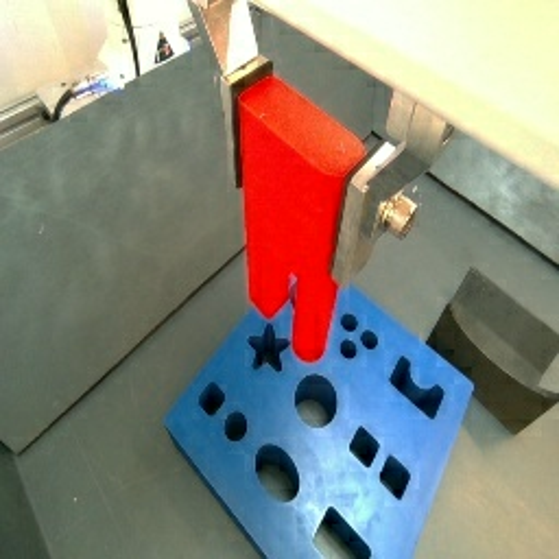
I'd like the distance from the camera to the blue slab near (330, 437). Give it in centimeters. about 33.0 cm
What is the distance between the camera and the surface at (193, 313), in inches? about 17.8 in
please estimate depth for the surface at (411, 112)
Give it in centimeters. about 9.5 cm
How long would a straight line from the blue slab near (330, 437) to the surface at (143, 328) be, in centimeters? about 24.8 cm
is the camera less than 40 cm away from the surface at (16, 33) no
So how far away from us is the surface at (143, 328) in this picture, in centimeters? about 42.5 cm
